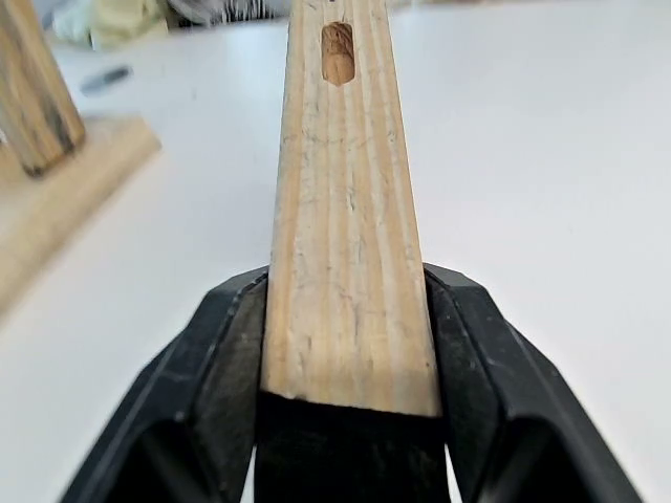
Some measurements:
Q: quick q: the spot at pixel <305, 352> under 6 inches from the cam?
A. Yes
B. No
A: A
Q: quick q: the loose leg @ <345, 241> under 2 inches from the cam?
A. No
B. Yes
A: A
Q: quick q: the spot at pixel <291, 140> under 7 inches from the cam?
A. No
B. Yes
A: B
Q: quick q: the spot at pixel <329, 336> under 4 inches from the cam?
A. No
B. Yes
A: B
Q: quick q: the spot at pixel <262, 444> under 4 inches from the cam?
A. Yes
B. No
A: A
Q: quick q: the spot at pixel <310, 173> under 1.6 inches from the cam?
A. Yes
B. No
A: B
